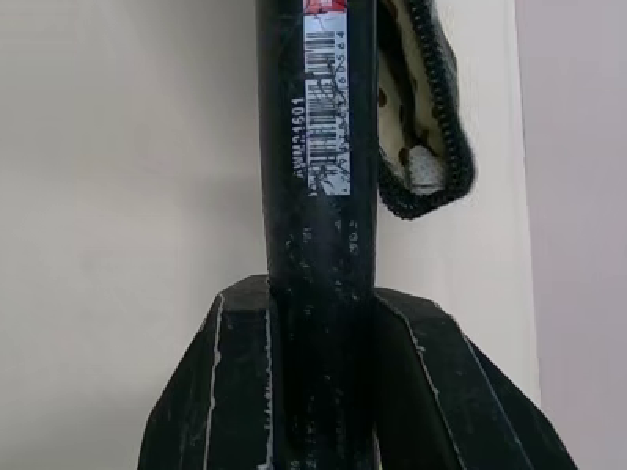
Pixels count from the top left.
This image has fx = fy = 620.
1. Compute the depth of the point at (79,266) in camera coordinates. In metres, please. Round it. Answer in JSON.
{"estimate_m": 0.15}
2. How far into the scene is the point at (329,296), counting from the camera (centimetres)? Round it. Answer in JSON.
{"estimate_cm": 9}
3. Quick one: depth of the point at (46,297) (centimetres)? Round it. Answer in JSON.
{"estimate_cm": 15}
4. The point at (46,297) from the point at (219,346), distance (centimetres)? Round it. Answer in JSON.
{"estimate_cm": 9}
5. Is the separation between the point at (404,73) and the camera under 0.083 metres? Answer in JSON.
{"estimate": false}
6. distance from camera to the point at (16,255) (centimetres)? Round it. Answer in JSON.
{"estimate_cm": 14}
